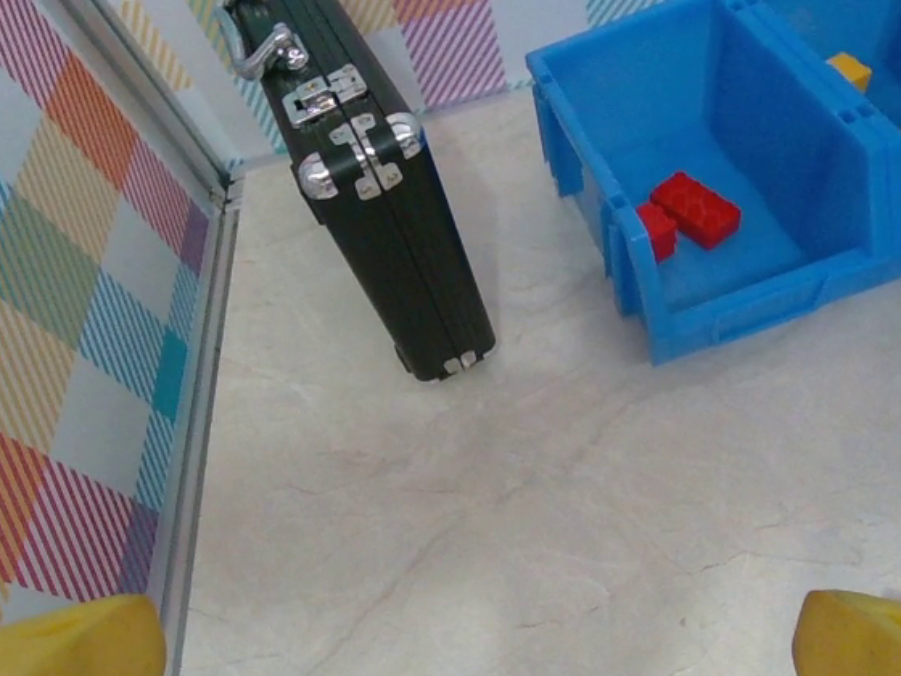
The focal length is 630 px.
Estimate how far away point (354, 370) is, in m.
0.501
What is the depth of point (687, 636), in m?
0.355
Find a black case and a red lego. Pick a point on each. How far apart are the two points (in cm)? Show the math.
Black case: pixel (364, 169), depth ≈ 29.9 cm
Red lego: pixel (708, 218), depth ≈ 46.6 cm
Difference in the image plane ≈ 22.7 cm
Depth difference = 46.6 - 29.9 = 16.7 cm
Total distance = sqrt(difference in the image plane^2 + depth difference^2) = sqrt(22.7^2 + 16.7^2) = 28.2 cm
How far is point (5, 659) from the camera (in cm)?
7.0
